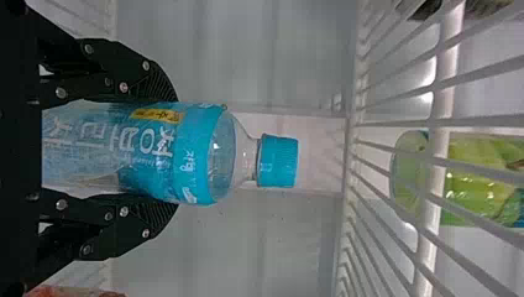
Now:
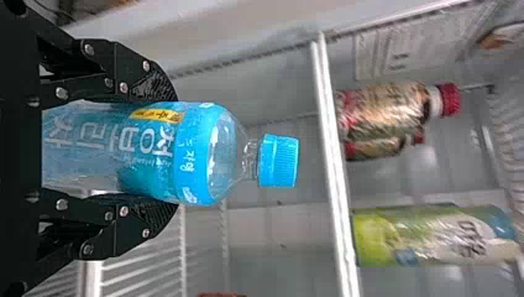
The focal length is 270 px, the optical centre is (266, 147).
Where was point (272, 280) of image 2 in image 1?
[193, 237]
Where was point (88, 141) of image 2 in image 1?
moved
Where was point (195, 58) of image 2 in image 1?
out of view
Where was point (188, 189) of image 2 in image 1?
moved
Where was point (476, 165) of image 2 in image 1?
out of view
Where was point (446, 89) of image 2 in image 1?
out of view
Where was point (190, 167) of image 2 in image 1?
moved
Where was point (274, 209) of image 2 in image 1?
hidden
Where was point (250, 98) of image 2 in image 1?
out of view
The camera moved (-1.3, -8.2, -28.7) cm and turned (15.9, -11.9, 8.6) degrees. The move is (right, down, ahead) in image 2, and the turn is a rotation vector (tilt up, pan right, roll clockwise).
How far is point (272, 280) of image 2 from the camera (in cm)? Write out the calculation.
In image 1: (193, 237)
Lens distortion: small
Corrected for the turn = (193, 237) rotated by (-15.9, 11.9, -8.6) degrees = (266, 334)
Parallax in y = 334 − 280 = 54 px
Pixels from centre = 334 − 147 = 187 px
Depth = (focal length × move down − pixels from centre × move ahead) / parallax = (270 × (-8.2) − 187 × (-28.7)) / 54 = (-2214 − (-5366.9)) / 54 = 3152.9 / 54 = 58.4 cm
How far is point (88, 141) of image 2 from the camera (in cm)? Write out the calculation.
In image 1: it moved, so can't triangulate
Estimated depth ≈ 14.7 cm
